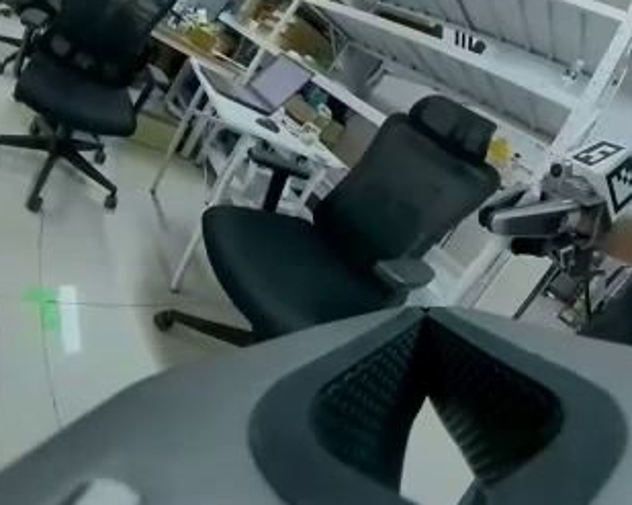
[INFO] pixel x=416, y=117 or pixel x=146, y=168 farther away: Pixel x=146, y=168.
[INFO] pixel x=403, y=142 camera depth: 1.070 metres.
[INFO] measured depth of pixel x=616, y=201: 0.226 metres.
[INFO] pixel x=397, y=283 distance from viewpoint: 0.662 metres.
